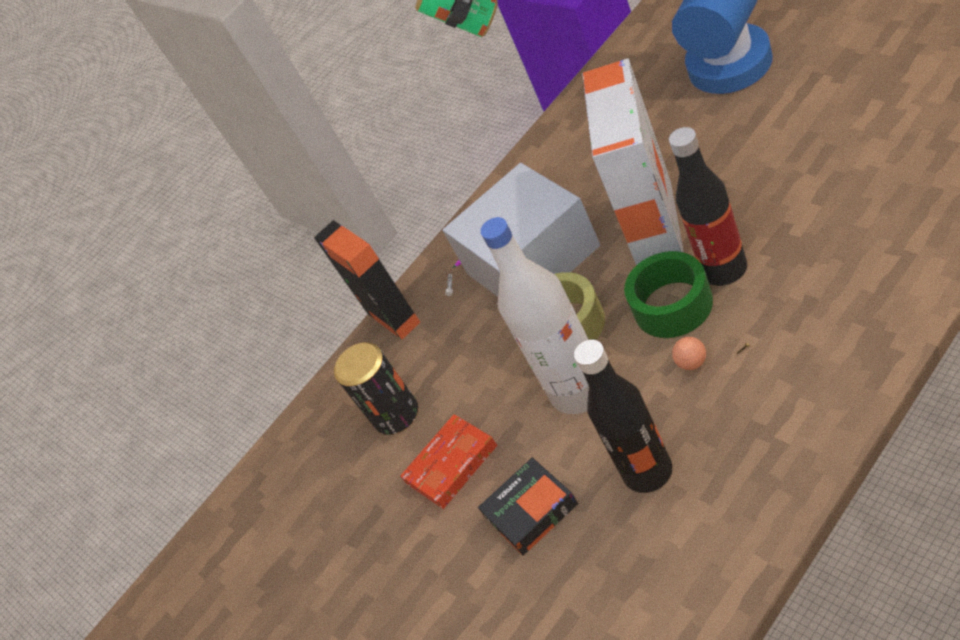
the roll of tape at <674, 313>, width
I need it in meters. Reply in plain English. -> Side to side, the width of the roll of tape at <674, 313> is about 0.10 metres.
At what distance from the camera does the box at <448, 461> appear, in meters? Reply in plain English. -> The distance from the camera to the box at <448, 461> is 1.37 metres.
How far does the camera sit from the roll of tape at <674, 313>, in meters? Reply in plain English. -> From where the picture was taken, the roll of tape at <674, 313> is about 1.35 metres away.
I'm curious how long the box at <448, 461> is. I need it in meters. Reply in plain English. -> Measured end to end, the box at <448, 461> is approximately 0.10 metres.
